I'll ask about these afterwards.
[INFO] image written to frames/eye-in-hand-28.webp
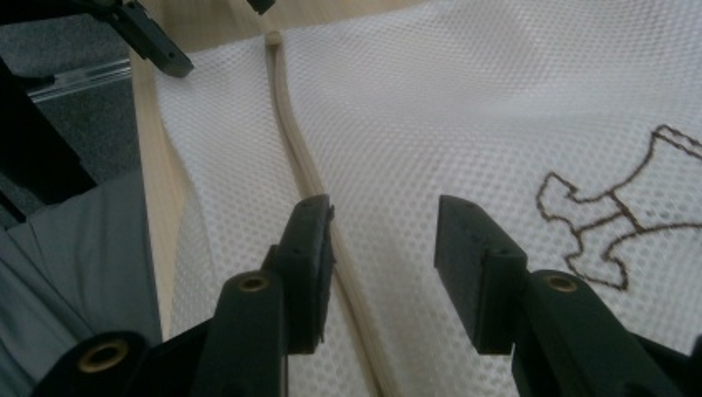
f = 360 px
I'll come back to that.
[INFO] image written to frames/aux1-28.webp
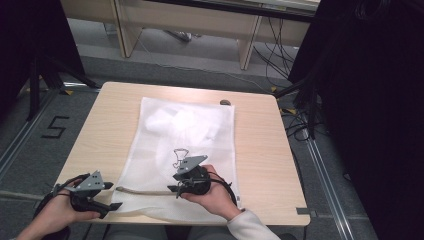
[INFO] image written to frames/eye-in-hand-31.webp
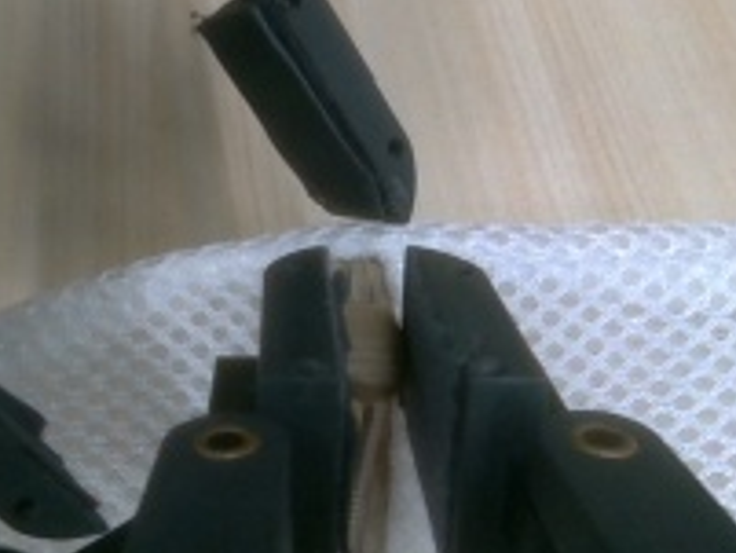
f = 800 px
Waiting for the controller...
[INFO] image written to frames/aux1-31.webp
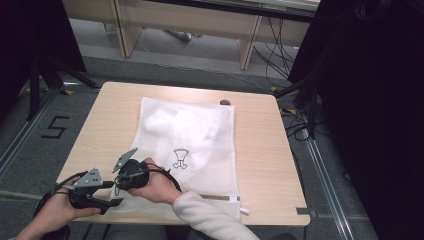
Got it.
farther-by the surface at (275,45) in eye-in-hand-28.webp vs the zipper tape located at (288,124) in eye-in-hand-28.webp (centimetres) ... 3.3
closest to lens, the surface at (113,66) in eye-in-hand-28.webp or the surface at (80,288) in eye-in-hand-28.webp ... surface at (80,288) in eye-in-hand-28.webp
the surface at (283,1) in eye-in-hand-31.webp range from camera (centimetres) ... 11.8
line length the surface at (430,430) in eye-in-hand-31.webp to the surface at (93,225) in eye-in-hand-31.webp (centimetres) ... 10.0
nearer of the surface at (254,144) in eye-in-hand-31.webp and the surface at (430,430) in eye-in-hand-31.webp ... surface at (430,430) in eye-in-hand-31.webp
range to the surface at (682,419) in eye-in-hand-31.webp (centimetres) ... 14.6
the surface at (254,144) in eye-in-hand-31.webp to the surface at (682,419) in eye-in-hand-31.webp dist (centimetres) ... 9.7
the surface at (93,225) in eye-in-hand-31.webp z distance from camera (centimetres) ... 15.8
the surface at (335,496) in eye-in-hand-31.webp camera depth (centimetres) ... 7.6
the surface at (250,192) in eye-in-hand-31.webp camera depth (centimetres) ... 16.2
